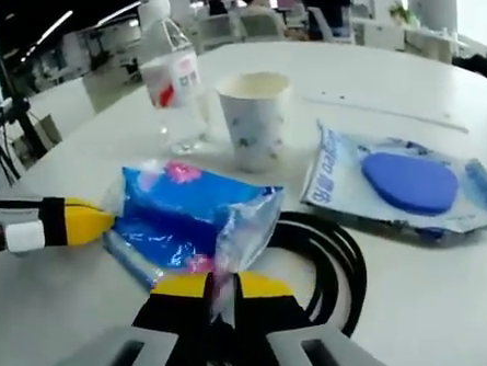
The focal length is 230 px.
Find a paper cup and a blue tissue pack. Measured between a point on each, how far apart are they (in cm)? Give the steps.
Paper cup: pixel (254, 117), depth ≈ 17.7 cm
Blue tissue pack: pixel (186, 216), depth ≈ 15.4 cm
Offset across the image ≈ 8.7 cm
Depth offset = 17.7 − 15.4 = 2.3 cm
Straight-line distance = √(offset across the image² + depth offset²) = √(8.7² + 2.3²) = 9.0 cm
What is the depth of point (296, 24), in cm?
213.4
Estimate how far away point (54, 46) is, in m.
3.739
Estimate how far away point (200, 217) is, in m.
0.151
